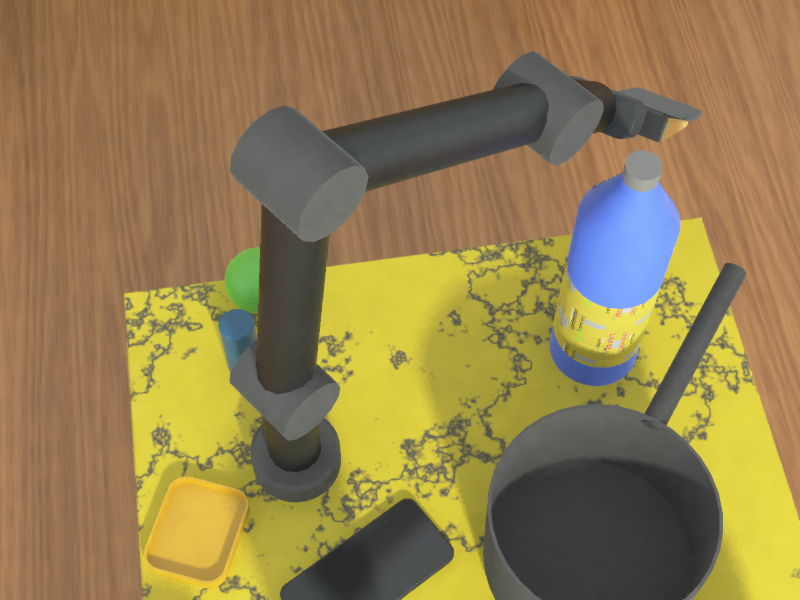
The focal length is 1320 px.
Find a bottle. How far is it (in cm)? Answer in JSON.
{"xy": [614, 272], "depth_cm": 112.4}
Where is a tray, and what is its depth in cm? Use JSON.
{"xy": [197, 532], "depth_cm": 122.7}
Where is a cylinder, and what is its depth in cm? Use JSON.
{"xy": [236, 334], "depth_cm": 123.8}
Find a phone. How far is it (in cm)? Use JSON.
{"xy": [377, 560], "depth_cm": 120.9}
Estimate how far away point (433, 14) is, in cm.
249.7
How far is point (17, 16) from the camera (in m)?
2.490
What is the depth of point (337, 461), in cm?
123.3
